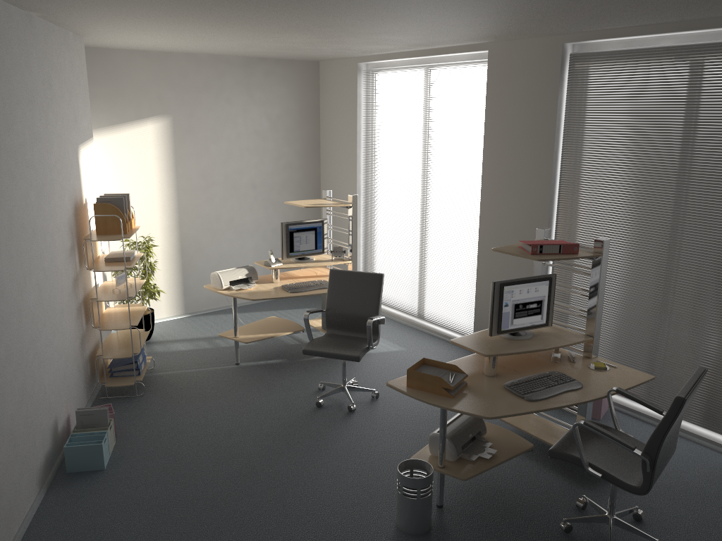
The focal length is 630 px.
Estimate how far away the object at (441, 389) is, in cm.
385.5
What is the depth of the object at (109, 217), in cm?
518.5
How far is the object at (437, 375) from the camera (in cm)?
384.1
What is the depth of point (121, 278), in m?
5.338
